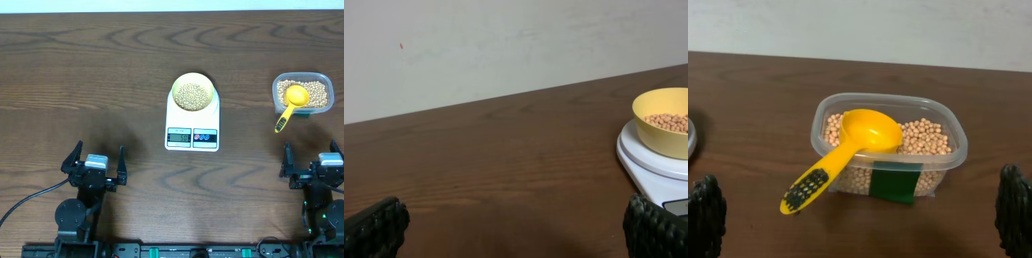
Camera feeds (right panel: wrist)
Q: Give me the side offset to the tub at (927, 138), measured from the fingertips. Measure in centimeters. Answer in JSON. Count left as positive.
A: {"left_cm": -8.4}
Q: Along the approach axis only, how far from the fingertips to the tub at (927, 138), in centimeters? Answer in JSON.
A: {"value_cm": 20.0}
